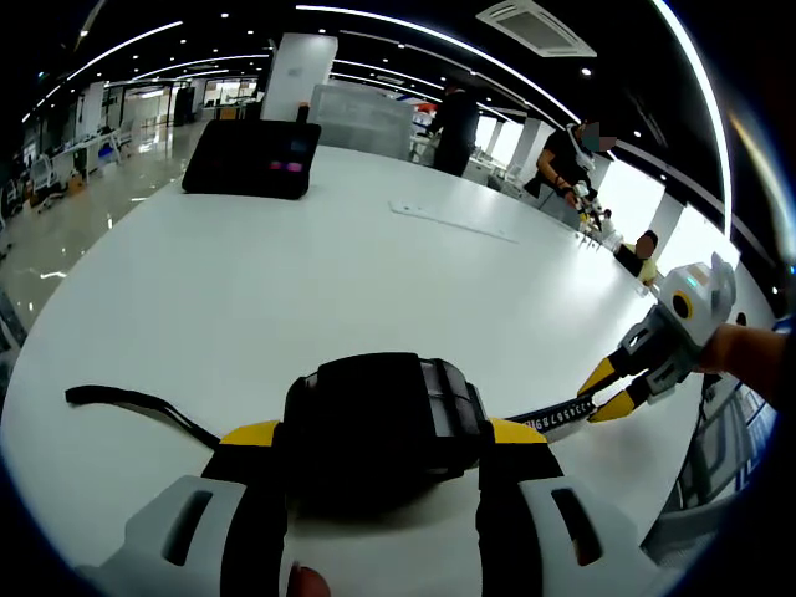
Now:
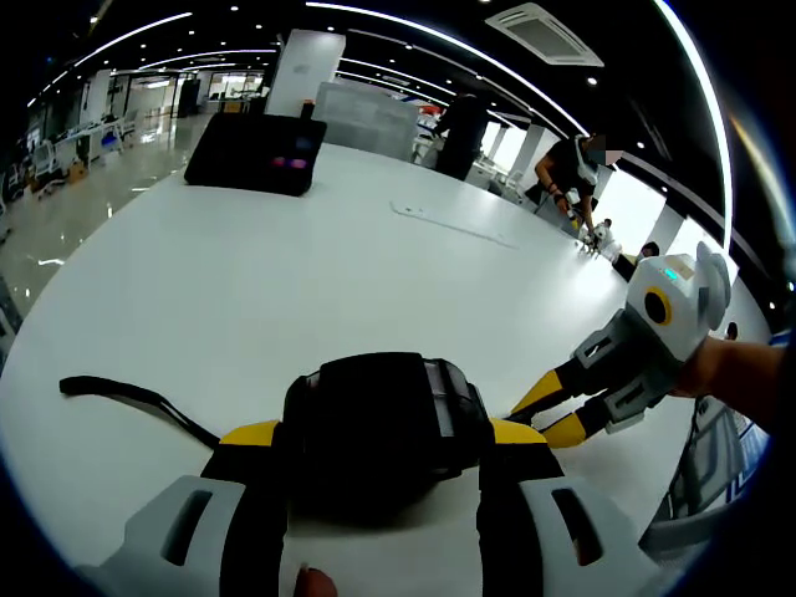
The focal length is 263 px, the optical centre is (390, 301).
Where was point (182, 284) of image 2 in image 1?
[183, 291]
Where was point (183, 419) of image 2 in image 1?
[186, 422]
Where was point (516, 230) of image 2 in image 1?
[518, 225]
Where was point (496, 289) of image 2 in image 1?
[497, 284]
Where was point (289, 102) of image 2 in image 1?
[284, 106]
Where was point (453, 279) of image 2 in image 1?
[453, 276]
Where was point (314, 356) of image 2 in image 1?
[314, 358]
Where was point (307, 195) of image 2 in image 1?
[305, 198]
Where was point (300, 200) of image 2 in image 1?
[298, 204]
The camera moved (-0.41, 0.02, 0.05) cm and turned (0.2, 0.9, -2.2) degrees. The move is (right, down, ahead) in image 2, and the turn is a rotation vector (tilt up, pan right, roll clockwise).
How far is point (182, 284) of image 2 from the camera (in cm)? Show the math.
In image 1: (183, 291)
Lens distortion: too large to triangulate
Depth ≈ 18.7 cm
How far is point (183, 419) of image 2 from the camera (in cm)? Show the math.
In image 1: (186, 422)
Lens distortion: too large to triangulate
Depth ≈ 10.4 cm
